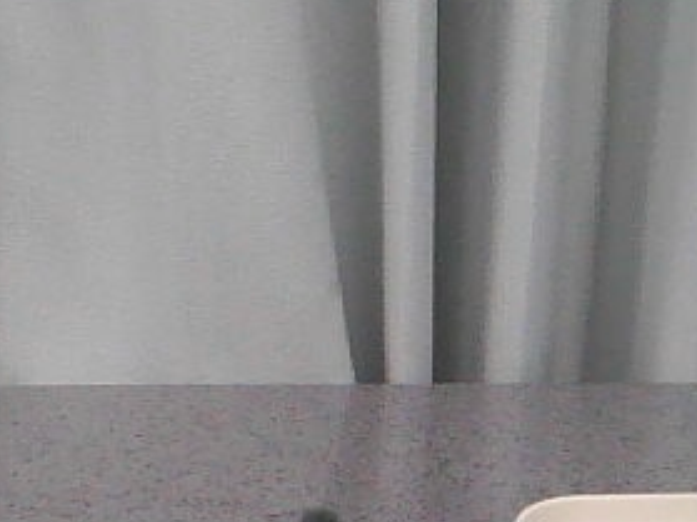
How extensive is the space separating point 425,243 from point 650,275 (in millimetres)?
131

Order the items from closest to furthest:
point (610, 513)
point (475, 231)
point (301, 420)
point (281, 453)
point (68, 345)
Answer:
point (610, 513), point (281, 453), point (301, 420), point (68, 345), point (475, 231)

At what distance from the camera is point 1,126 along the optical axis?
612mm

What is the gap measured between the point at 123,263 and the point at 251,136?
0.093 meters

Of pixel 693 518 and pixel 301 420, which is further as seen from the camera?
pixel 301 420

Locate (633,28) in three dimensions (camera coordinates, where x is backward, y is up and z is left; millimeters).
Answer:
(-675, 124, -152)

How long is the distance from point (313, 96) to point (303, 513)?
0.801ft

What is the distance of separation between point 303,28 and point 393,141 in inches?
2.89

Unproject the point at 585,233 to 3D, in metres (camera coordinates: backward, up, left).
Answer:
(-0.687, 0.015, -0.131)

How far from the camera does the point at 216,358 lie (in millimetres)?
638

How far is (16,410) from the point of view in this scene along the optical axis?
58.0 centimetres

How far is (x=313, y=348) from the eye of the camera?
0.646 metres

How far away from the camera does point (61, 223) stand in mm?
621

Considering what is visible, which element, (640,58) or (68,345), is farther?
(640,58)

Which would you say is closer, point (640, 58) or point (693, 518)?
point (693, 518)

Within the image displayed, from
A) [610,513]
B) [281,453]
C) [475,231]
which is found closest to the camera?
[610,513]

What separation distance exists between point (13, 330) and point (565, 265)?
0.300 meters

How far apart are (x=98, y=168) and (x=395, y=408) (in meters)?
0.193

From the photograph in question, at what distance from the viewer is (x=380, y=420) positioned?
583 mm

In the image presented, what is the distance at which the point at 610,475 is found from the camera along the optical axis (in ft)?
1.704

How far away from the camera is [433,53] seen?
63.4 centimetres

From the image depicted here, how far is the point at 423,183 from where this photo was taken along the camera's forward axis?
0.644 meters

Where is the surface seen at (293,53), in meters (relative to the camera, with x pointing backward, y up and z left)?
(-0.619, 0.103, 0.028)
